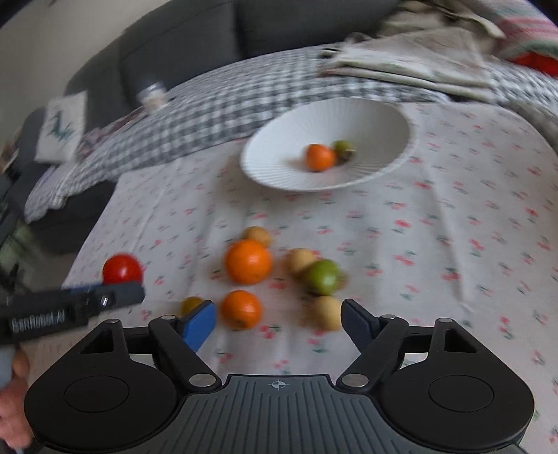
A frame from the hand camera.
<question>The spot at [85, 351] and the spot at [488, 126]: distance?
A. 70.6 cm
B. 28.8 cm
C. 45.1 cm</question>
<answer>C</answer>
<question>Tell me the distance between the camera and the spot at [488, 126].
A. 13.8 cm
B. 25.2 cm</question>
<answer>B</answer>
<question>If you measured from the camera, would the spot at [138, 421] or the spot at [298, 187] be closer?
A. the spot at [298, 187]
B. the spot at [138, 421]</question>
<answer>B</answer>
<question>i need the depth for the spot at [388, 218]
A. 24.0 cm
B. 34.2 cm
C. 16.8 cm</question>
<answer>A</answer>
<question>What's the depth to the spot at [300, 117]?
A. 54.9 cm
B. 36.2 cm</question>
<answer>B</answer>
<question>Camera-to-spot at [182, 310] range?
A. 12.5 cm
B. 7.0 cm
C. 22.5 cm
D. 40.3 cm</question>
<answer>C</answer>
